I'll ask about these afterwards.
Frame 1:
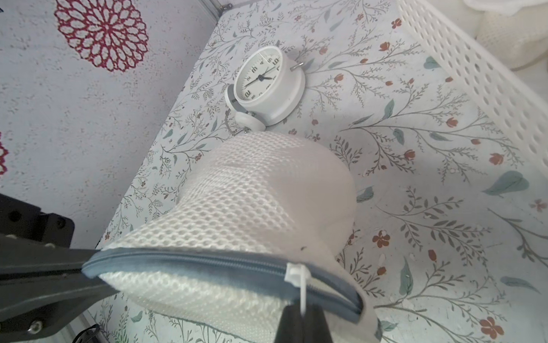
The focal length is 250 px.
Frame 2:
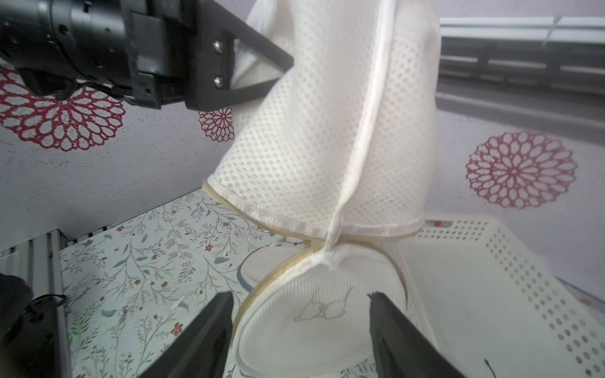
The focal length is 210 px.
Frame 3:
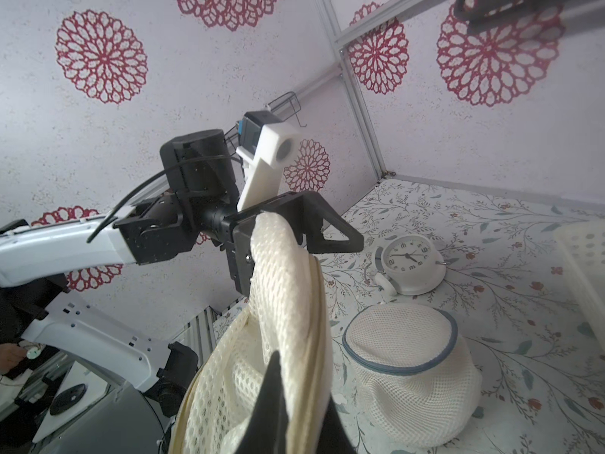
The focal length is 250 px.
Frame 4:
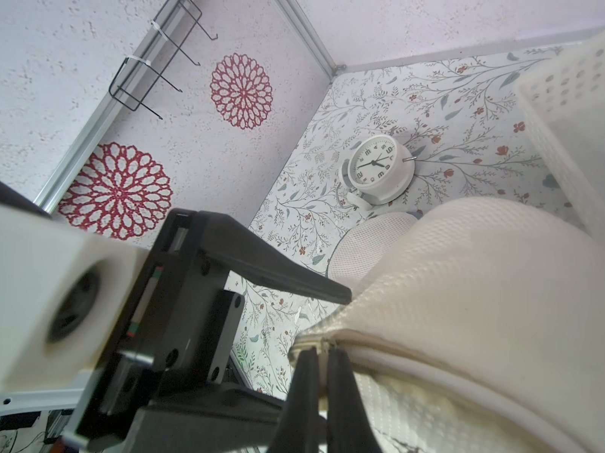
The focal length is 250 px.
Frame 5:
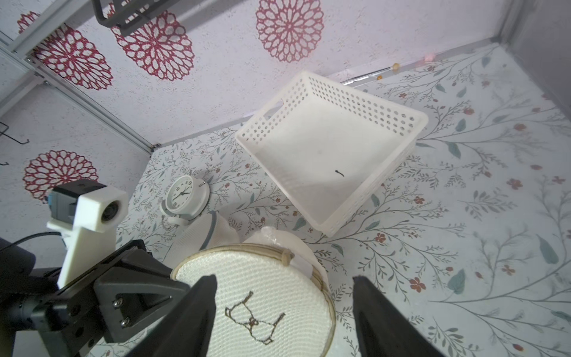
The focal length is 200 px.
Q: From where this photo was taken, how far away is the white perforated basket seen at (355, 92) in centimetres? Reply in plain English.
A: The distance from the camera to the white perforated basket seen at (355, 92) is 42.4 centimeters.
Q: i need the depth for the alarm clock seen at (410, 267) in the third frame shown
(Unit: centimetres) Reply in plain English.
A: The depth at the alarm clock seen at (410, 267) in the third frame shown is 49.6 centimeters.
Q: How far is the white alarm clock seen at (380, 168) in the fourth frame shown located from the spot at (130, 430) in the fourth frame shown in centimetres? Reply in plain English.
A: Straight-line distance, the white alarm clock seen at (380, 168) in the fourth frame shown to the spot at (130, 430) in the fourth frame shown: 42.1 centimeters.
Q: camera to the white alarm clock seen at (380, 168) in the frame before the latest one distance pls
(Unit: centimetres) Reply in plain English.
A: The white alarm clock seen at (380, 168) in the frame before the latest one lies at roughly 43.3 centimeters from the camera.
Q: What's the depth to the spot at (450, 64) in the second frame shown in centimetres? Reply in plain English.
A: The spot at (450, 64) in the second frame shown is at a depth of 39.8 centimeters.
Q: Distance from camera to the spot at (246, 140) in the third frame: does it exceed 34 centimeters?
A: no
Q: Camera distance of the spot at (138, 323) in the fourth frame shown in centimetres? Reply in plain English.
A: The estimated depth of the spot at (138, 323) in the fourth frame shown from the camera is 12.1 centimeters.
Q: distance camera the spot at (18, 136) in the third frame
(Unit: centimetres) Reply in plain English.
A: From where the picture was taken, the spot at (18, 136) in the third frame is about 51.6 centimeters away.
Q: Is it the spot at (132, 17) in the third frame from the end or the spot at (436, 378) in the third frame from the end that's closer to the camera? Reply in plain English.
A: The nearer to the camera, of the spot at (132, 17) in the third frame from the end and the spot at (436, 378) in the third frame from the end, is the spot at (436, 378) in the third frame from the end.
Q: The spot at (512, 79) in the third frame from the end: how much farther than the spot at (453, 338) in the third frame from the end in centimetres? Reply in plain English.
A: The range offset of the spot at (512, 79) in the third frame from the end beyond the spot at (453, 338) in the third frame from the end is 13.8 centimeters.
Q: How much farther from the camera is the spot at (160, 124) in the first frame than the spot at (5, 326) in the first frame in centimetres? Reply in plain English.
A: Along the viewing axis, the spot at (160, 124) in the first frame lies beyond the spot at (5, 326) in the first frame by 59.0 centimeters.
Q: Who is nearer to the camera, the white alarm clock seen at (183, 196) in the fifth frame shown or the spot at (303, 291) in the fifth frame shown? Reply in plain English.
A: Between the white alarm clock seen at (183, 196) in the fifth frame shown and the spot at (303, 291) in the fifth frame shown, the one closer to the camera is the spot at (303, 291) in the fifth frame shown.
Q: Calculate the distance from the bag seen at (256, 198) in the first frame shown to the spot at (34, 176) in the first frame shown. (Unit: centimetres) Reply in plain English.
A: A straight line from the bag seen at (256, 198) in the first frame shown to the spot at (34, 176) in the first frame shown would be 65.0 centimeters long.
